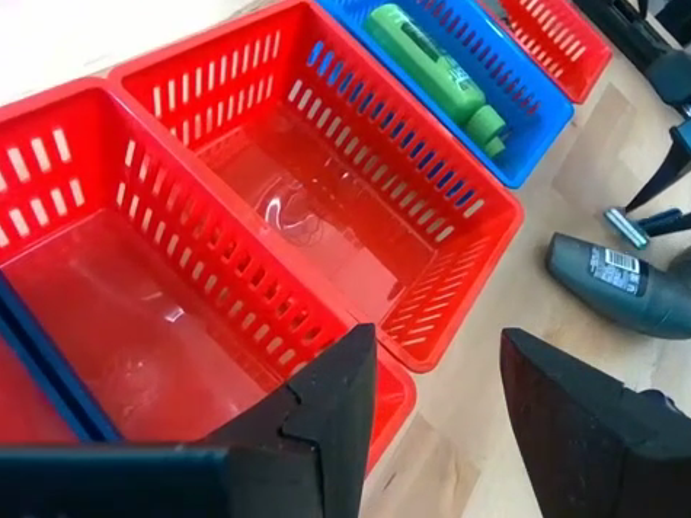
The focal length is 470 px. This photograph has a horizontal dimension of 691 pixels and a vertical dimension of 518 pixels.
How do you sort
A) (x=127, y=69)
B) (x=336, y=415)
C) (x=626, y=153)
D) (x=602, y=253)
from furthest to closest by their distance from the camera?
(x=626, y=153) → (x=602, y=253) → (x=127, y=69) → (x=336, y=415)

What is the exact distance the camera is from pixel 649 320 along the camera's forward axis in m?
0.284

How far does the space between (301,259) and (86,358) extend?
8.7 centimetres

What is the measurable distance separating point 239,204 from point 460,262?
11.5 centimetres

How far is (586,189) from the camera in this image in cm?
36.5

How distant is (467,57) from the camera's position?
31.4cm

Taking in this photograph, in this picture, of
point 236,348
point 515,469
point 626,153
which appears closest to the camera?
point 236,348

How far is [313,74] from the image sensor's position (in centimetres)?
24.7

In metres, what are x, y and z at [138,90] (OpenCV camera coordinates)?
(-0.074, -0.061, 0.179)

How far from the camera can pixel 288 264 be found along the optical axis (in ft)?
0.534

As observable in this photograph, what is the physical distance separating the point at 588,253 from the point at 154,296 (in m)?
0.253

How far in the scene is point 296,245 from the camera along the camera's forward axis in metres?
0.233

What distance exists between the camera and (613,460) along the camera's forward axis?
0.190ft

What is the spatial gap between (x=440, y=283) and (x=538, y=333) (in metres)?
0.095

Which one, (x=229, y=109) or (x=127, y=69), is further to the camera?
(x=229, y=109)

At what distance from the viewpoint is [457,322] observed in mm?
183

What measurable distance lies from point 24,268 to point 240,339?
0.266ft

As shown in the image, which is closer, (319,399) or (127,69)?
(319,399)

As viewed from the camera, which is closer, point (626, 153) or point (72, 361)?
point (72, 361)

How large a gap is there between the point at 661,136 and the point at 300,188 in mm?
435

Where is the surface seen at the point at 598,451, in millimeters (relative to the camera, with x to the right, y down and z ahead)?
(35, 27, 61)

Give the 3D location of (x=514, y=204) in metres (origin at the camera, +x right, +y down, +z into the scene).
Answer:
(0.084, -0.027, 0.227)

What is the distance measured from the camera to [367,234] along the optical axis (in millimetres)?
253
